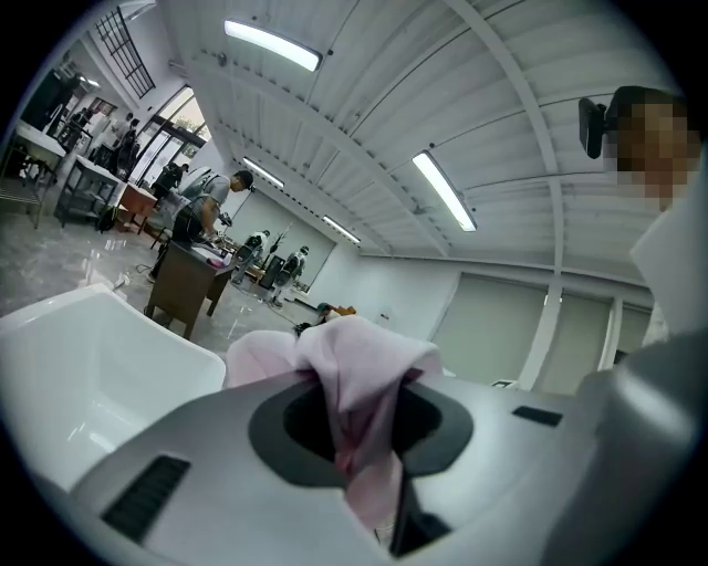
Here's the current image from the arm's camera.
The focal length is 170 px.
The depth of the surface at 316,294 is five hundred twenty-four centimetres.
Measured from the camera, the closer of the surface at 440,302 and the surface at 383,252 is the surface at 440,302.
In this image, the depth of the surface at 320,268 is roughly five hundred thirty-three centimetres.
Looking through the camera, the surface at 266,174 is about three hundred sixteen centimetres away.
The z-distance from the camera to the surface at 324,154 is two hundred thirty-four centimetres.
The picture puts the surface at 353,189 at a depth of two hundred ninety-eight centimetres.
